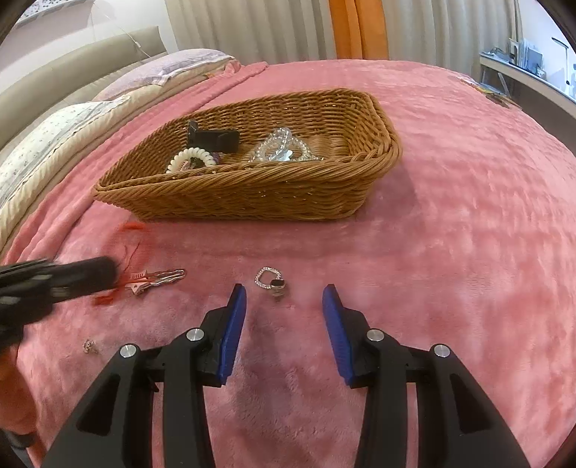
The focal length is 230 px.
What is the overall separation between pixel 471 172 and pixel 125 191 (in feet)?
1.074

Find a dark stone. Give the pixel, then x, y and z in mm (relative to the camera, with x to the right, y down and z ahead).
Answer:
(270,280), at (-11, 29, 144)

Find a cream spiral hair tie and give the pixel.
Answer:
(190, 159)

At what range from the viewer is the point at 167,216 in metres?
0.200

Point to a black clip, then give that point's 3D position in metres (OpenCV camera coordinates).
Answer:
[211, 136], at (-0.076, -0.098, 0.209)

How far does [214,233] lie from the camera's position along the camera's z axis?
0.182 metres

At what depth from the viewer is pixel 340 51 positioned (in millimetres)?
1348

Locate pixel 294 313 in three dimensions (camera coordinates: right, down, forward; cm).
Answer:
(0.4, 4.5, 12.5)

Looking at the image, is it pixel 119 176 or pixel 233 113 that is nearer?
pixel 119 176

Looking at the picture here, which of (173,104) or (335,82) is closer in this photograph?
(335,82)

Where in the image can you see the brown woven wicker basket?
[249,194]

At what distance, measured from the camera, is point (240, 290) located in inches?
4.56

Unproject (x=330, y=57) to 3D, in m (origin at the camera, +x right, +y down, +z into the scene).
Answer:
(0.337, -1.376, 1.394)

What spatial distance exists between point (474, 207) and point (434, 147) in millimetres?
105

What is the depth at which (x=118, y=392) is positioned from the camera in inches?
1.69

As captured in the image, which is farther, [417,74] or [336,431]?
[417,74]

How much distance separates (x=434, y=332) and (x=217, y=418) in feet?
0.408

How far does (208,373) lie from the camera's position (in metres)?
0.063

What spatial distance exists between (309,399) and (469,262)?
13.2 cm

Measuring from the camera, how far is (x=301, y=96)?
24.0 cm

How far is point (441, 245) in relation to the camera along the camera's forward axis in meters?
0.134
